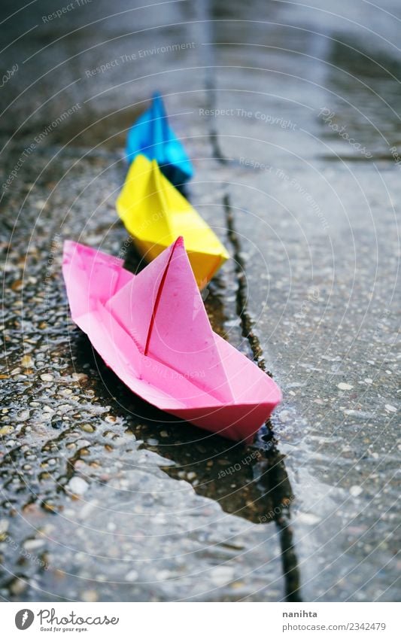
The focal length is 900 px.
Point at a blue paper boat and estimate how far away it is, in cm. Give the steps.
Position in the image: (159, 143)
Edges: (142, 114), (183, 183)
Span in pixels = √((183 - 142)² + (183 - 114)²) = 80 px
Physical span ≈ 5.7 cm
Distance from the camera = focal length × physical span / span in pixels = 900 × 5.7 / 80 = 64.1 cm
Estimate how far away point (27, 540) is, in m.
0.411
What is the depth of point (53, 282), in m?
0.572
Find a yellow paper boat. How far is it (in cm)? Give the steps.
Position in the image: (167, 220)
Edges: (126, 176), (215, 271)
Span in pixels = √((215 - 126)² + (271 - 176)²) = 130 px
Physical span ≈ 8.0 cm
Distance from the camera = focal length × physical span / span in pixels = 900 × 8.0 / 130 = 55.4 cm
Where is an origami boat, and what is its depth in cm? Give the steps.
Position in the image: (166, 340)
Edges: (64, 245), (259, 426)
Span in pixels = √((259 - 64)² + (426 - 245)²) = 266 px
Physical span ≈ 13.7 cm
Distance from the camera = focal length × physical span / span in pixels = 900 × 13.7 / 266 = 46.4 cm
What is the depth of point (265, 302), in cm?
55.8
